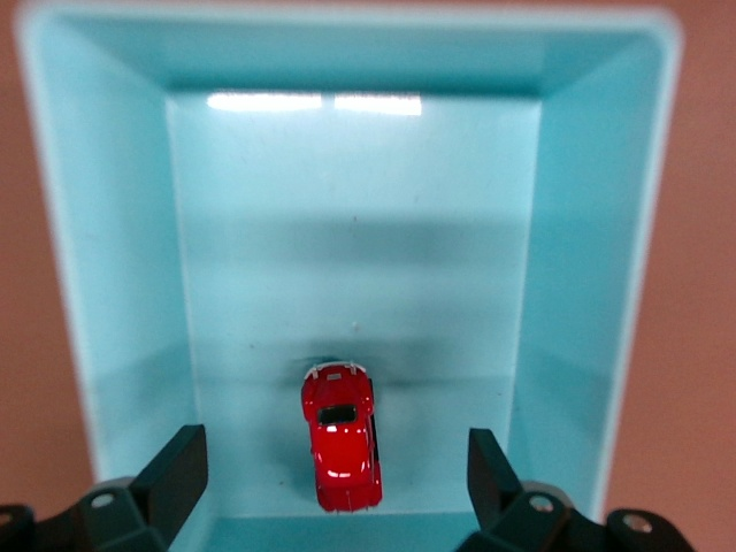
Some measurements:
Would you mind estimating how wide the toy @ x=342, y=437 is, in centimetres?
4.0 centimetres
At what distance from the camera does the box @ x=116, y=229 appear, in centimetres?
21.0 centimetres
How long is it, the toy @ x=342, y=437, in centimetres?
9.5 centimetres
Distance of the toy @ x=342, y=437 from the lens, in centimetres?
26.6 centimetres
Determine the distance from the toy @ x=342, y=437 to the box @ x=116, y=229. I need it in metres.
0.167 metres
